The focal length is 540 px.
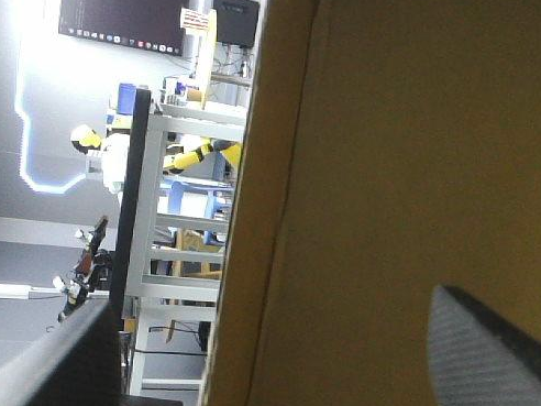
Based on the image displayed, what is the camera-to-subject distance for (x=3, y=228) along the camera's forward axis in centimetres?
524.5

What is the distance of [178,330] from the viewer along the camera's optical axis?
2.886 meters

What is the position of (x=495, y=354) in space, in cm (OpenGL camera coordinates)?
(3.6, -2.5, -9.0)

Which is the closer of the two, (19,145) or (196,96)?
(196,96)

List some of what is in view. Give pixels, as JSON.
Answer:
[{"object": "board", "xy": [446, 118]}]

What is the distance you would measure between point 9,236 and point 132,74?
1.963 metres

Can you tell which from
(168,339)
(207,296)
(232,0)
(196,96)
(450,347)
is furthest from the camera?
(232,0)

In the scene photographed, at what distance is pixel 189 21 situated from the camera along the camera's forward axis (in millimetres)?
3451

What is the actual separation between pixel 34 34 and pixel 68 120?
32.26 inches

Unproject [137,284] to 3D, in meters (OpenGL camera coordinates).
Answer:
(-0.437, -0.269, -1.801)

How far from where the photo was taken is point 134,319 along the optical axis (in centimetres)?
197.5

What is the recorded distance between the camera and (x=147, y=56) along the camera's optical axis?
5.268m

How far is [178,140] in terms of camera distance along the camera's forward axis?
3698mm

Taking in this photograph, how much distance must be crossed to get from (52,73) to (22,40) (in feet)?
1.221

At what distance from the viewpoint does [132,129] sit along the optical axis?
164.0 centimetres

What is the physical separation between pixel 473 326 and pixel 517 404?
0.055 feet

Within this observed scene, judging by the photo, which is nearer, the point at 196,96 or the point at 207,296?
the point at 207,296

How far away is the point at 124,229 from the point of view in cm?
170.2
